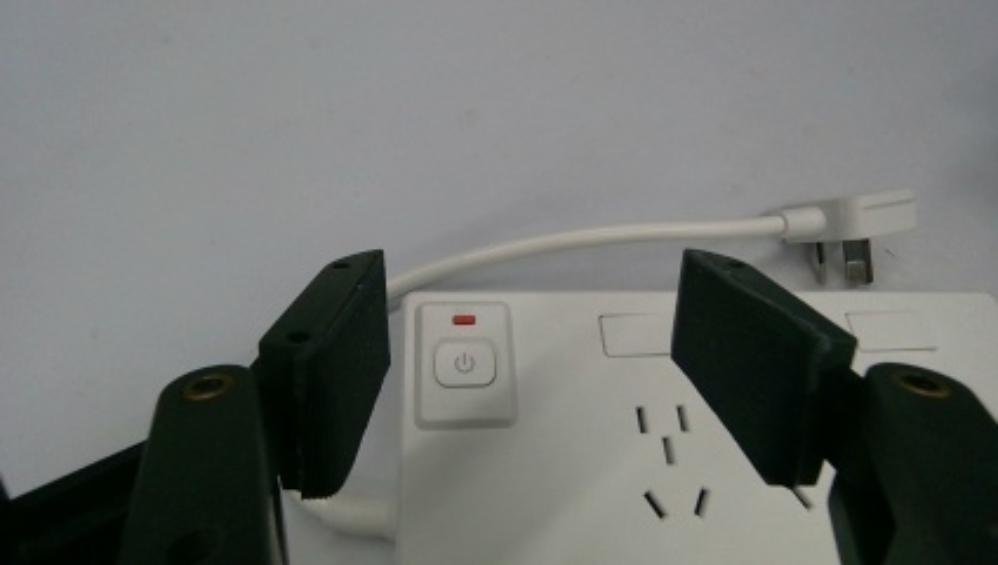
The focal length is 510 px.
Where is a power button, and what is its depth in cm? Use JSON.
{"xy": [464, 363], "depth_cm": 14.8}
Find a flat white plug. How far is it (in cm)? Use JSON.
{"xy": [850, 224], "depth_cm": 18.4}
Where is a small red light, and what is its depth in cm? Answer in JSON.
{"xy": [464, 318], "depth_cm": 15.3}
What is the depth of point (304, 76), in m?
0.223
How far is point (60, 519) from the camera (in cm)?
6.0
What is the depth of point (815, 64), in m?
0.275
